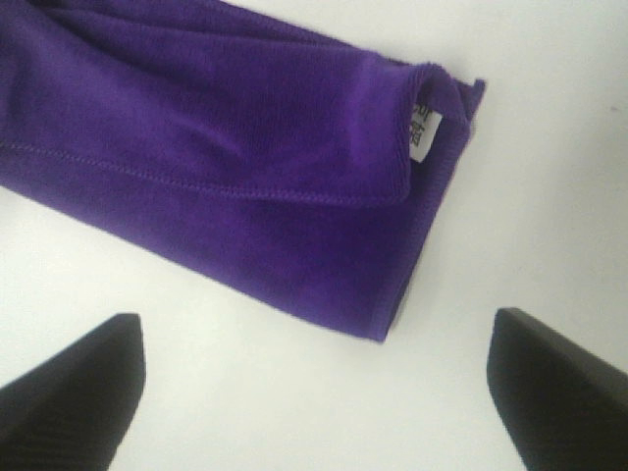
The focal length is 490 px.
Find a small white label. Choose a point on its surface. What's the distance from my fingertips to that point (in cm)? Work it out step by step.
Where the fingertips would meet: at (314, 346), depth ~ 12.0 cm
Small white label: at (424, 132), depth ~ 21.7 cm
Forward = object depth - fingertip depth = 21.7 - 12.0 = 9.7 cm
Right of the fingertips ~ 4.8 cm
Down from the fingertips ~ -6.9 cm
Total distance = sqrt(forward**2 + right**2 + down**2) = sqrt(9.7**2 + 4.8**2 + (-6.9)**2) = 12.8 cm
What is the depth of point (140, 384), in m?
0.118
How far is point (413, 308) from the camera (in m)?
0.228
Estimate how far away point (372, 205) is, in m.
0.222
